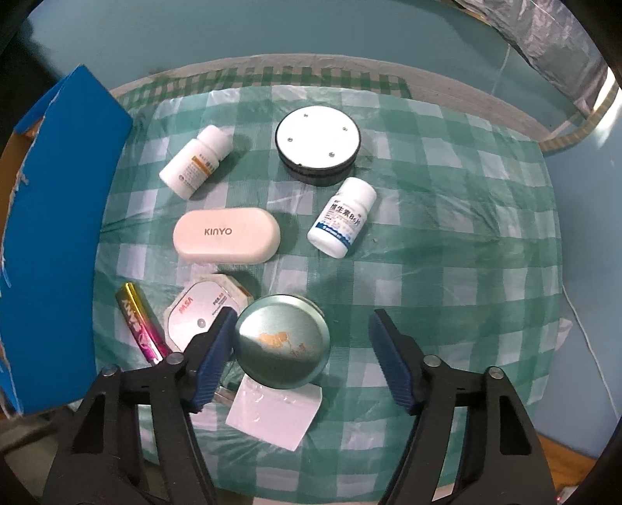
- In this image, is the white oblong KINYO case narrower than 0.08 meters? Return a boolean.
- True
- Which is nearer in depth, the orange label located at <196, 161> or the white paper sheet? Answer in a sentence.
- Of the orange label located at <196, 161> and the white paper sheet, the one in front from the camera's view is the white paper sheet.
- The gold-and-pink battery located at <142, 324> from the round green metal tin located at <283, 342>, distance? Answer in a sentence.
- Taking depth into account, the gold-and-pink battery and the round green metal tin are 0.130 meters apart.
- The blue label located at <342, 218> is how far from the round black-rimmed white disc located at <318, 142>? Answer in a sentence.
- The direct distance between the round black-rimmed white disc and the blue label located at <342, 218> works out to 0.056 meters.
